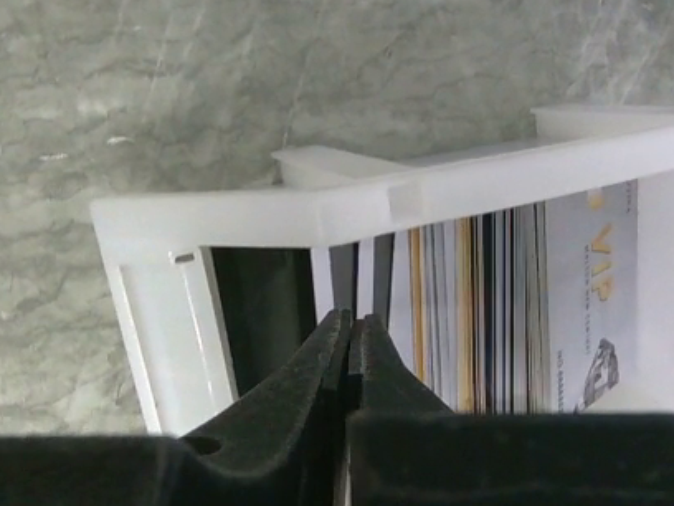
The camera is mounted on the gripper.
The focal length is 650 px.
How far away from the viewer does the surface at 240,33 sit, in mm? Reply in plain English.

The distance from the camera to the surface at 240,33 is 182 mm.

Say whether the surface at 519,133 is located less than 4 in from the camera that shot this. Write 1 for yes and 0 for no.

0

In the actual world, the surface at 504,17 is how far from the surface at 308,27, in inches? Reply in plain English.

distance from the surface at 504,17 to the surface at 308,27 is roughly 2.6 in

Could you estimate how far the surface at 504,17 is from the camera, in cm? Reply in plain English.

The distance between the lens and the surface at 504,17 is 20.7 cm.

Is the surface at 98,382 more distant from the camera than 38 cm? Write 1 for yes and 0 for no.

0

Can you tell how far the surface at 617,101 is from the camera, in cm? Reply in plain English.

The estimated depth of the surface at 617,101 from the camera is 23.0 cm.

